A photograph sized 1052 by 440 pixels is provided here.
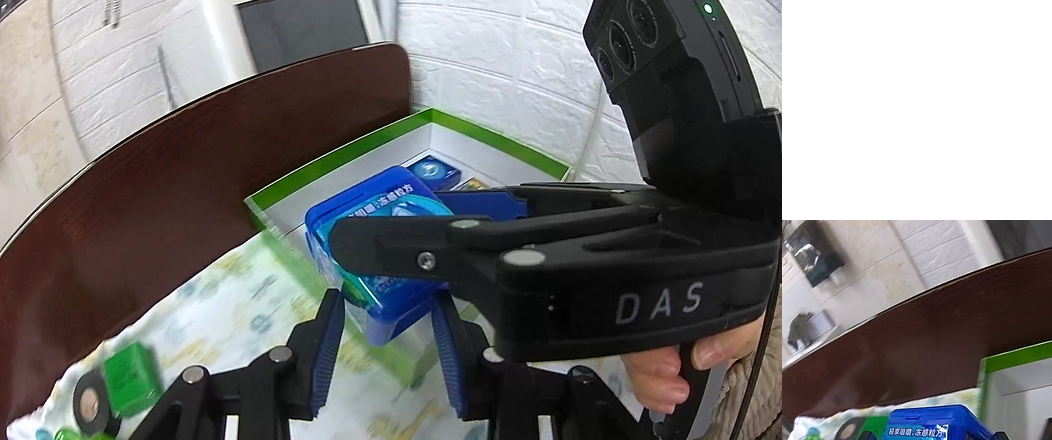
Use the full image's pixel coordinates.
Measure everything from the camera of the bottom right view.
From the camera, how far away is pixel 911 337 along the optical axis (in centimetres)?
30.3

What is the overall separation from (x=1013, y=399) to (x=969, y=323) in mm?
116

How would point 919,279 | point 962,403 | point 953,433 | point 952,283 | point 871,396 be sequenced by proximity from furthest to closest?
point 919,279 > point 871,396 > point 962,403 > point 952,283 > point 953,433

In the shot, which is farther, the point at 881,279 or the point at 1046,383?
the point at 881,279

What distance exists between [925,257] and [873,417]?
1.936 ft

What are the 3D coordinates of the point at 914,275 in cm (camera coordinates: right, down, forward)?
(-0.9, -20.0, 82.6)

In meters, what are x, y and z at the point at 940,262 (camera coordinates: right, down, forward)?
(0.076, -0.238, 0.783)

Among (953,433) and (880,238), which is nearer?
(953,433)

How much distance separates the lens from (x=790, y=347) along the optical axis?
3.798 feet

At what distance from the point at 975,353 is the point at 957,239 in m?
0.561

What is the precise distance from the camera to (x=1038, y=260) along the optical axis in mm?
210

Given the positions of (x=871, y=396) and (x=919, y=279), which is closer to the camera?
(x=871, y=396)

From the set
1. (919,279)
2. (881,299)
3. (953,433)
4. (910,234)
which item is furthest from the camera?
(881,299)

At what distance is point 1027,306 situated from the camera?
0.236 m

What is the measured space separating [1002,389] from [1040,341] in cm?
8.3

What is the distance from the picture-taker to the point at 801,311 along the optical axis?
1.030 m

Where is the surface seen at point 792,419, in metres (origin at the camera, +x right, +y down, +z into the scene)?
(-0.357, 0.233, 0.547)

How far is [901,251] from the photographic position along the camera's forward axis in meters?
0.794

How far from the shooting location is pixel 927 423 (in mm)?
102

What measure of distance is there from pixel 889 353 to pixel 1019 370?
0.178 m

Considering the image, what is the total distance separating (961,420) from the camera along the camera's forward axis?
0.096 metres

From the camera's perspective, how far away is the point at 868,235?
78.7 centimetres

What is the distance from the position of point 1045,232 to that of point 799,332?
39.84 inches
